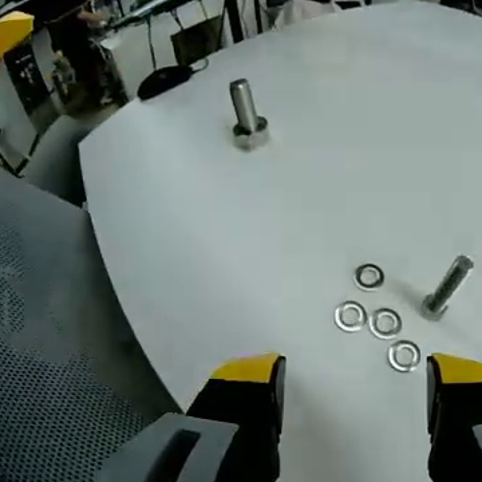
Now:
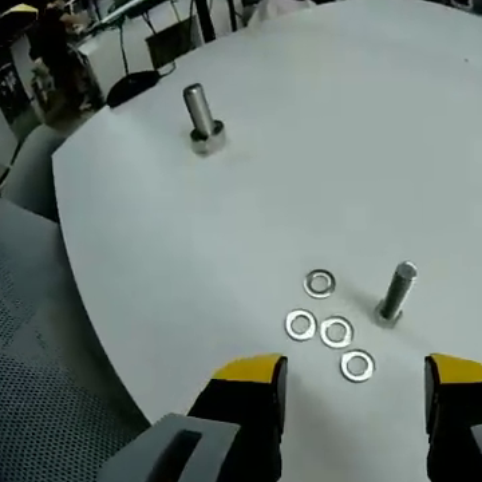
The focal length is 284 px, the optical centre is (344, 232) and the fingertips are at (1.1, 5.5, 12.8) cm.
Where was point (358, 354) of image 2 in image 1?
[405, 345]
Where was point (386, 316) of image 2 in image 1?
[432, 309]
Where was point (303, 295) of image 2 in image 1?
[352, 288]
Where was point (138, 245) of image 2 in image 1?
[177, 235]
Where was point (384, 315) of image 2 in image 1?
[431, 308]
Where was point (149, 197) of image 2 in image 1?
[189, 188]
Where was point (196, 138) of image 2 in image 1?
[238, 133]
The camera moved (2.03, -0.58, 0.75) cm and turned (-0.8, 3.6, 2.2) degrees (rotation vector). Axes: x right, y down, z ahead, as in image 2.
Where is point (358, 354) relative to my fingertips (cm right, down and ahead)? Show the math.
Same point in image 1: (405, 345)
Lens distortion: too large to triangulate
Estimated depth: about 14.9 cm
Right of the camera: about 0.8 cm
Down from the camera: about 6.8 cm
Offset = (right, down, depth) - fingertips = (0.8, 6.8, 14.9) - (1.1, 5.5, 12.8) = (-0.3, 1.3, 2.1) cm
Would the fingertips close on that exact spot? no
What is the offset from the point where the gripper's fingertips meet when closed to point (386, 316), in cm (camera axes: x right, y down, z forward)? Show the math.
Same point in image 1: (432, 309)
Lens distortion: too large to triangulate
Estimated depth: about 15.3 cm
Right of the camera: about 2.4 cm
Down from the camera: about 4.7 cm
Offset = (right, down, depth) - fingertips = (2.4, 4.7, 15.3) - (1.1, 5.5, 12.8) = (1.3, -0.8, 2.5) cm
Would the fingertips close on that exact spot? no
